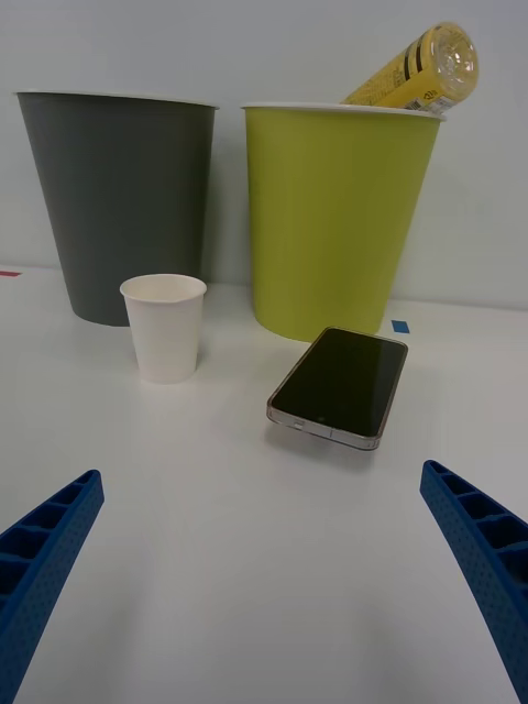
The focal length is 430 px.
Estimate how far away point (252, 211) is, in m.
0.46
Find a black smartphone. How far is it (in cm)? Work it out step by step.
Pixel: (347, 387)
Opposite edges: (293, 369), (392, 399)
Size in pixels = sqrt((392 - 293)**2 + (399 - 369)**2) = 103 px
Real size ~ 7.8 cm
Depth = focal length * real size / size in pixels = 430 * 7.8 / 103 = 32.6 cm
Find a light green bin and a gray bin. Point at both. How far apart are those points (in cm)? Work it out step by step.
Light green bin: pixel (330, 213), depth ~ 40.6 cm
Gray bin: pixel (114, 189), depth ~ 40.5 cm
Offset across the image ~ 20.5 cm
Depth offset = 40.6 - 40.5 = 0.1 cm
Total distance = sqrt(offset across the image**2 + depth offset**2) = sqrt(20.5**2 + 0.1**2) = 20.5 cm
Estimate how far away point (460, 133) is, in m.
0.51
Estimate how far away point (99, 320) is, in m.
0.49
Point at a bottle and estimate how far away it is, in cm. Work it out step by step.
Pixel: (442, 67)
Opposite edges: (396, 57), (441, 112)
Size in pixels = sqrt((441 - 396)**2 + (112 - 57)**2) = 71 px
Real size ~ 6.2 cm
Depth = focal length * real size / size in pixels = 430 * 6.2 / 71 = 37.5 cm
